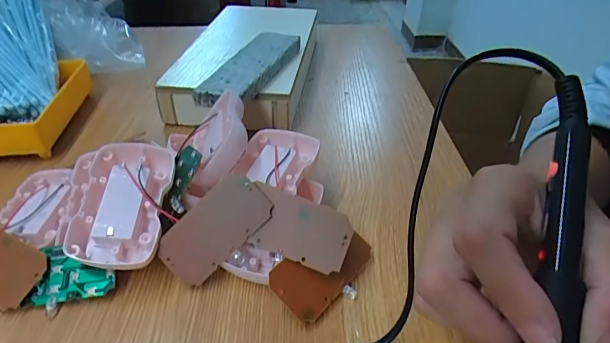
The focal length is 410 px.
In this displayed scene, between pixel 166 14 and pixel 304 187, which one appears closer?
pixel 304 187

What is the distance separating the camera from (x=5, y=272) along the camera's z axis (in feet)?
0.811

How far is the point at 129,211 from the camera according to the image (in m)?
0.264

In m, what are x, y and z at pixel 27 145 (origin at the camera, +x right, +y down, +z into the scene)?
(-0.245, -0.023, 0.353)

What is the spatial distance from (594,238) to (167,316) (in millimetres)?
220

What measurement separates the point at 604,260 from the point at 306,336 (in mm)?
148

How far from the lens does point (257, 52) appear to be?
0.413 metres

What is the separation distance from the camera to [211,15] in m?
1.024

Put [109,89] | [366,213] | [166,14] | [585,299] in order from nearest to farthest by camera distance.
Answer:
[585,299]
[366,213]
[109,89]
[166,14]

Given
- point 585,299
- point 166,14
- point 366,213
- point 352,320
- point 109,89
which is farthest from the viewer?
point 166,14

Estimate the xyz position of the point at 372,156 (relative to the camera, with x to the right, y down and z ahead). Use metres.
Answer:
(0.060, -0.014, 0.372)

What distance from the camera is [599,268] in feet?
0.534

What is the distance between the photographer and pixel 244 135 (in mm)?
294

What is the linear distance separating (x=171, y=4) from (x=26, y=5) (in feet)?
1.899

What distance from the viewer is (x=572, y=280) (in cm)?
16.0

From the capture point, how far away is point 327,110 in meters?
0.445

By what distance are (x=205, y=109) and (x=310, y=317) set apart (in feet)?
0.676

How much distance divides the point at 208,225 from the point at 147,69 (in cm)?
29.3

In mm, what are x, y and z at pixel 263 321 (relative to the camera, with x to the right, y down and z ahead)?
(-25, 89, 243)

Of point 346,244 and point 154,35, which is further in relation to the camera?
point 154,35

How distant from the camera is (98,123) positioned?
0.454 m

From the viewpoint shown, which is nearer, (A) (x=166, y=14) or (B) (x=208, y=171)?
(B) (x=208, y=171)
